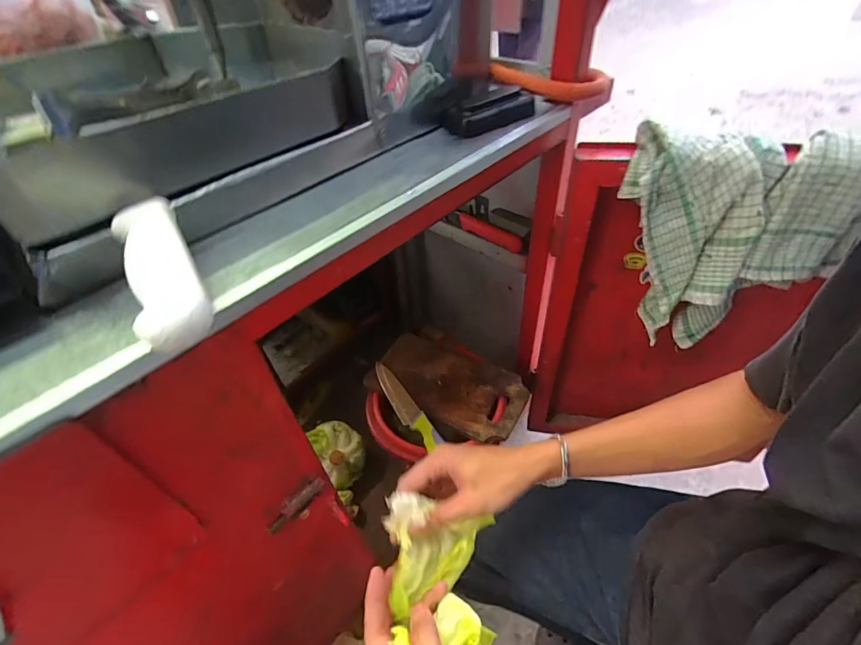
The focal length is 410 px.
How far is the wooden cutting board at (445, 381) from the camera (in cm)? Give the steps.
Edges: (380, 358), (518, 422)
Physical size ≈ 27.5 cm
Size in the image = √((518 − 380)² + (422 − 358)²) = 152 px
Distance from the camera = focal length × physical size / size in the image = 410 × 27.5 / 152 = 74.2 cm
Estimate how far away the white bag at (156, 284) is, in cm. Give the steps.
Edges: (127, 207), (186, 348)
Physical size ≈ 9.1 cm
Size in the image = √((186 − 127)² + (348 − 207)²) = 153 px
Distance from the camera = focal length × physical size / size in the image = 410 × 9.1 / 153 = 24.4 cm
